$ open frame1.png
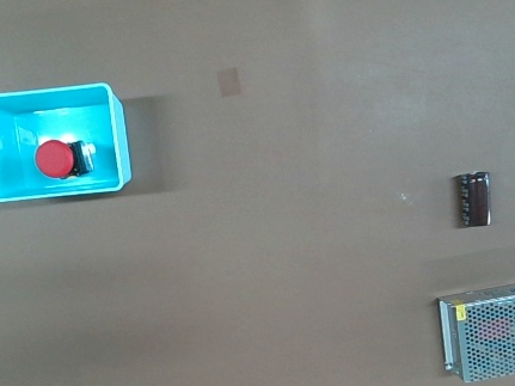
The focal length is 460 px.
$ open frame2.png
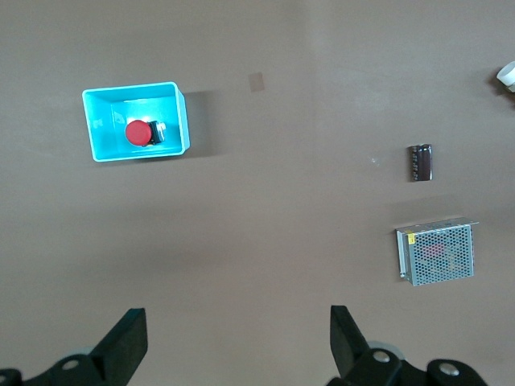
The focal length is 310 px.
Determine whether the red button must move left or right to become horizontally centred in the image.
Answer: Right.
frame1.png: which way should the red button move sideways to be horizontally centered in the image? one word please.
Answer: Right.
